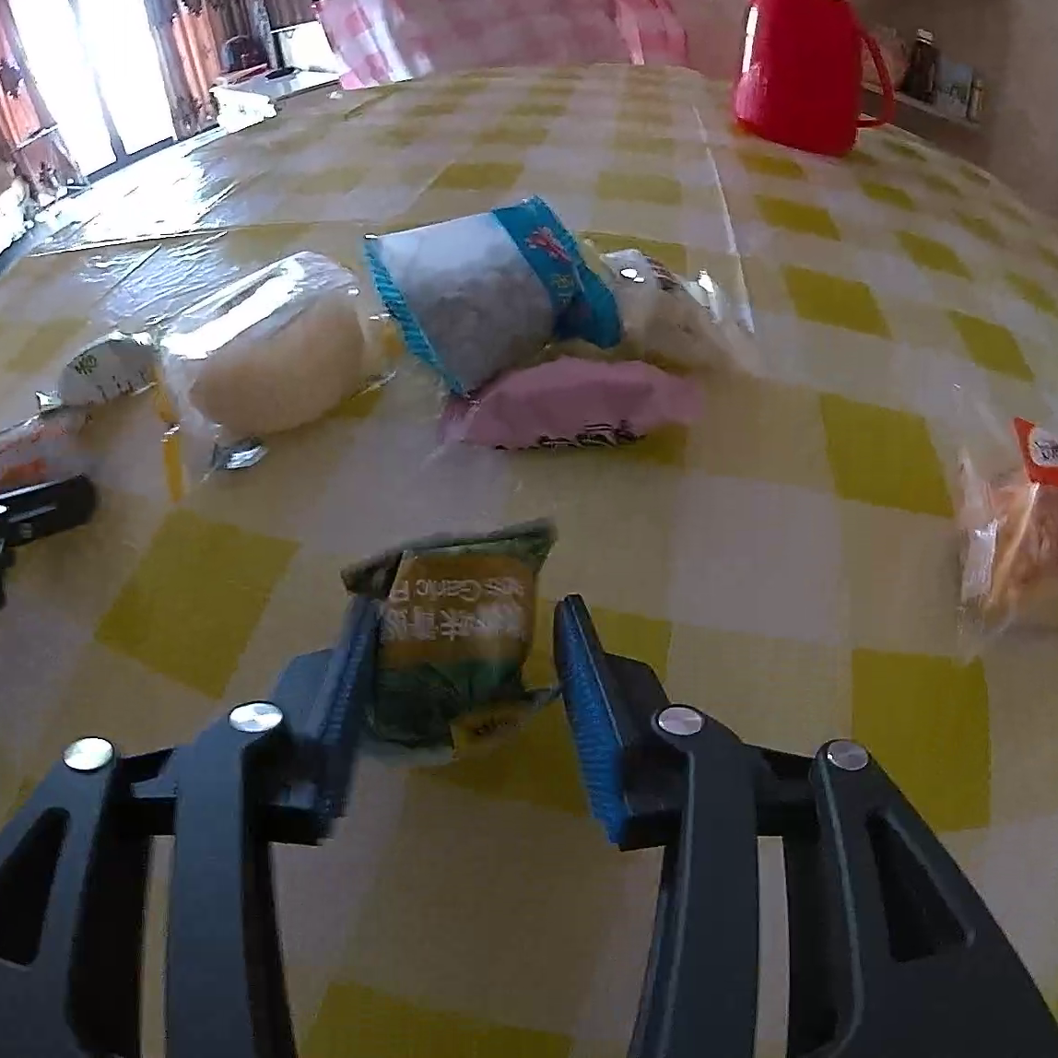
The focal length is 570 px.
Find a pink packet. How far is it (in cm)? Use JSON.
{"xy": [563, 403], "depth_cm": 17.7}
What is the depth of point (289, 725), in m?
0.073
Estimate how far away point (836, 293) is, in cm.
24.3
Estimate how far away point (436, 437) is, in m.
0.196
